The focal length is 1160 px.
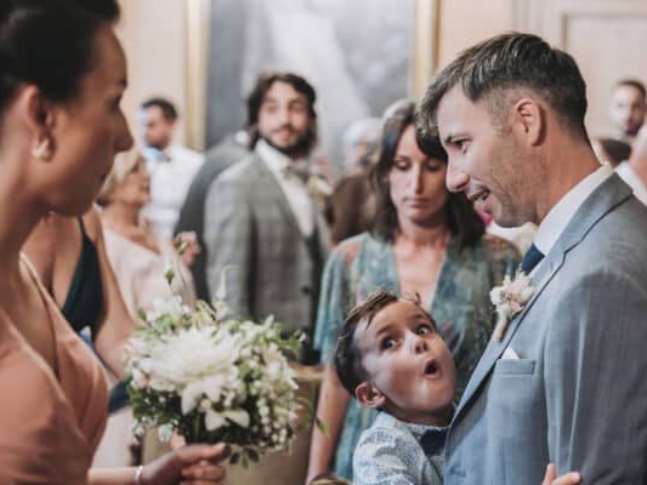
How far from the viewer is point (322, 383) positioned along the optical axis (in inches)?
158

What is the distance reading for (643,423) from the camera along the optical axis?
2.08 meters

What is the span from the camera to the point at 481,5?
10.7 m

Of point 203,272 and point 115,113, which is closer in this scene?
point 115,113

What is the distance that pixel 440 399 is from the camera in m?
2.98

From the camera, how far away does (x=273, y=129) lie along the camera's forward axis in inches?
246

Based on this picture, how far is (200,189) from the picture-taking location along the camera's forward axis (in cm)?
715

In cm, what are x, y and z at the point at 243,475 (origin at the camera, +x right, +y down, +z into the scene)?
(-26, 77, 383)

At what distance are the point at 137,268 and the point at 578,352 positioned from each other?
3347 mm

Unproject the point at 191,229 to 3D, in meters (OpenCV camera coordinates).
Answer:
(-0.80, -0.08, 7.07)

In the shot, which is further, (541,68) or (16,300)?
(541,68)

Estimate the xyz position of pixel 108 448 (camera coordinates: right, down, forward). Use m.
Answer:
(-0.80, 0.76, 4.33)

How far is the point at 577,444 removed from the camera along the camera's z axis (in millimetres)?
2100

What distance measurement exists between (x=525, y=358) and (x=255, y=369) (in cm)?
53

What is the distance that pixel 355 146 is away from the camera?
9.40 metres

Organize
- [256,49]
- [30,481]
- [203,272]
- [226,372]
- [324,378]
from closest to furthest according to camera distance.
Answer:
[30,481]
[226,372]
[324,378]
[203,272]
[256,49]

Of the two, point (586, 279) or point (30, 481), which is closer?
point (30, 481)

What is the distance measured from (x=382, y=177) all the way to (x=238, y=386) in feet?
6.92

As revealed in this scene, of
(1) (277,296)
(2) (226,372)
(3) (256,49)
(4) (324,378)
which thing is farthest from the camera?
(3) (256,49)

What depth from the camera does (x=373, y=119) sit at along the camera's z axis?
35.4 ft

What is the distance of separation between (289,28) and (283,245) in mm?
5349

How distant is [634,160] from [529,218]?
13.8ft

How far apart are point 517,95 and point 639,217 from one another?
350 mm
